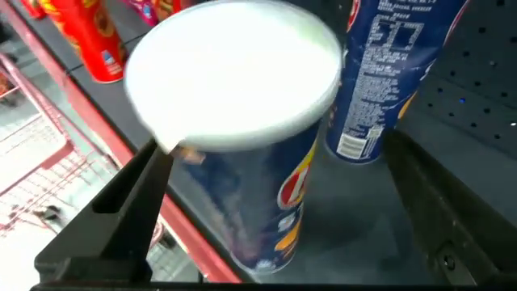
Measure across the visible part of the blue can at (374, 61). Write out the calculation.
Actual size ≈ 6.4 cm
Edges: (345, 45), (417, 86)
Size in pixels = √((417 − 345)² + (86 − 45)²) = 83 px
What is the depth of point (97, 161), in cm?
137.8
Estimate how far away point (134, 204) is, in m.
0.080
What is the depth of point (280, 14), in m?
0.102
